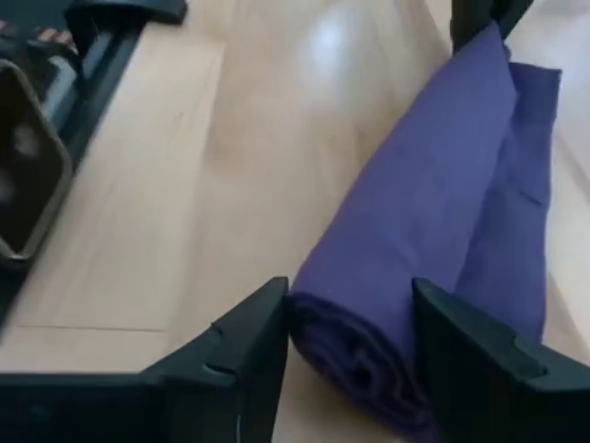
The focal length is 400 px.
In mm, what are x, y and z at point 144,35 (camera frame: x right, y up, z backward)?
(-81, 100, -218)

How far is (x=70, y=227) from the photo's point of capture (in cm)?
13.8

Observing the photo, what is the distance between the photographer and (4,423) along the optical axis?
3.7 centimetres

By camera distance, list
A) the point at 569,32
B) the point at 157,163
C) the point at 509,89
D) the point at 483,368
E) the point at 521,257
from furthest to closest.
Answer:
the point at 569,32
the point at 509,89
the point at 157,163
the point at 521,257
the point at 483,368

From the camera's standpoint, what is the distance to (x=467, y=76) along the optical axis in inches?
6.78

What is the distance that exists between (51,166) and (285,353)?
0.313 ft

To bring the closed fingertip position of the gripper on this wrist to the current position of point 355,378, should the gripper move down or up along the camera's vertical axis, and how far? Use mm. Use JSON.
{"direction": "down", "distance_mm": 21}

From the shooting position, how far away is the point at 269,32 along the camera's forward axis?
23.7 cm

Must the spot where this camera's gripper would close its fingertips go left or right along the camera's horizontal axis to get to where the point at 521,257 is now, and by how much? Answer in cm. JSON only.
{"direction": "right", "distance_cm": 6.6}

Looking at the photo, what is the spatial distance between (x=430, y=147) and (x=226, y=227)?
7.7 cm

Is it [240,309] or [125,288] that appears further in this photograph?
[125,288]

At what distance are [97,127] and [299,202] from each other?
0.09 m

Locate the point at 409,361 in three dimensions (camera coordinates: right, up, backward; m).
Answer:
(0.026, -0.032, -0.089)

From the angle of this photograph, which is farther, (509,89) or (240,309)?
(509,89)

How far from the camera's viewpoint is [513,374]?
59 mm

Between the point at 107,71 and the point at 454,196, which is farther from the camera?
the point at 107,71

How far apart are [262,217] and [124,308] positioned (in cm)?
5.6

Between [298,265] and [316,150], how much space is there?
61 mm

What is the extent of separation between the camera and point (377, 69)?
0.749 feet

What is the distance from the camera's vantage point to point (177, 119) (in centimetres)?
17.9

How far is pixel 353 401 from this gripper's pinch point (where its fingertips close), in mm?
31

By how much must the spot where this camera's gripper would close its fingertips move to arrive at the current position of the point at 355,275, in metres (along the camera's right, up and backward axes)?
(-0.001, 0.006, 0.013)

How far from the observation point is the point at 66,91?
181 millimetres

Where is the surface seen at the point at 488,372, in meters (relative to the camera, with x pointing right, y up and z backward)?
(0.032, -0.025, -0.065)

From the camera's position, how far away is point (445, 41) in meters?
0.26

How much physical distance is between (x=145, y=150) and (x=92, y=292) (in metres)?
0.06

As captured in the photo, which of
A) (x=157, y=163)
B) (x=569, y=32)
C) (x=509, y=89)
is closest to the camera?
(x=157, y=163)
